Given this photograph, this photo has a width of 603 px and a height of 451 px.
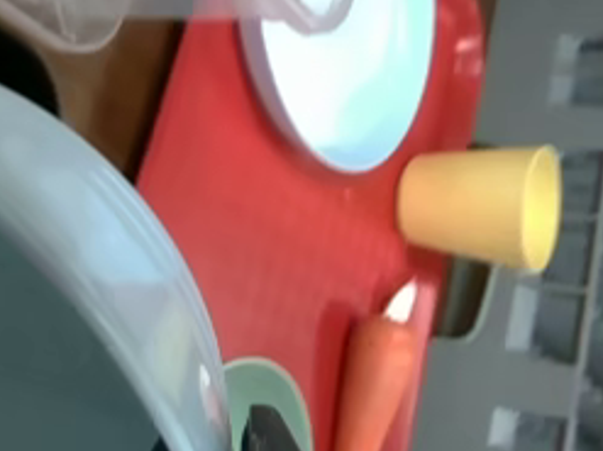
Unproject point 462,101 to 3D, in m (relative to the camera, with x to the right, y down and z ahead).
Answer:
(0.113, -0.089, 0.566)

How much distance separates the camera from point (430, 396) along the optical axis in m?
0.566

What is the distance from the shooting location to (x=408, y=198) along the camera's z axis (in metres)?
0.495

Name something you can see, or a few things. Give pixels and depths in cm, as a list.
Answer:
- pale blue bowl (25, 369): 11.5 cm

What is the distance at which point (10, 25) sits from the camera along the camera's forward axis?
0.817ft

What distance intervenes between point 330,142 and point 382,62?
0.078m

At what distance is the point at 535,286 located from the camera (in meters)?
0.567

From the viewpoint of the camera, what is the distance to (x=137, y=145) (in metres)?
0.308

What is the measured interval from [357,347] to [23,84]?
27.7 cm

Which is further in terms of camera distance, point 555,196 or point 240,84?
point 555,196

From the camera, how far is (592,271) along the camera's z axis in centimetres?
54.9

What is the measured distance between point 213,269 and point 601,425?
0.541 m

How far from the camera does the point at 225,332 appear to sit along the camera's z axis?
0.366 m

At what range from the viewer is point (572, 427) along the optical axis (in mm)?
526

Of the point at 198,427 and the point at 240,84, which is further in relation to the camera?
the point at 240,84

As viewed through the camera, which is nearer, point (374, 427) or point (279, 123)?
point (279, 123)

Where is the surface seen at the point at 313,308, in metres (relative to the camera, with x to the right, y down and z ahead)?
(0.005, 0.044, 0.430)

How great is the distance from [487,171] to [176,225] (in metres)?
0.212
